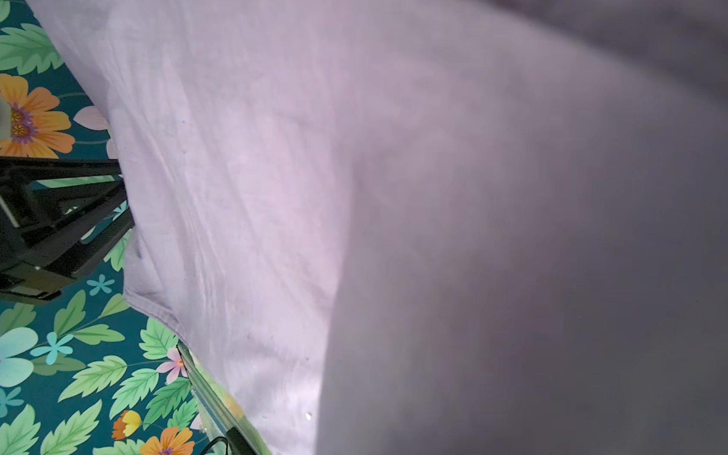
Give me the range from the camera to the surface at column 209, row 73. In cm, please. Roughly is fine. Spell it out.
nine centimetres
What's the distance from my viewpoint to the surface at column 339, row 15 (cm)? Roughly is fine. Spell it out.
six centimetres
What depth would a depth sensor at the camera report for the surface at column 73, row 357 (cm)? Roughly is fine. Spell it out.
forty-five centimetres
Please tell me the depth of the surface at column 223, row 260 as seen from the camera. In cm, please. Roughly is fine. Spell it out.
fourteen centimetres
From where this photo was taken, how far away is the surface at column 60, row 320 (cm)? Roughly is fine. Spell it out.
forty-four centimetres
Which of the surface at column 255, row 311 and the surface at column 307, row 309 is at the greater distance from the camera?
the surface at column 255, row 311
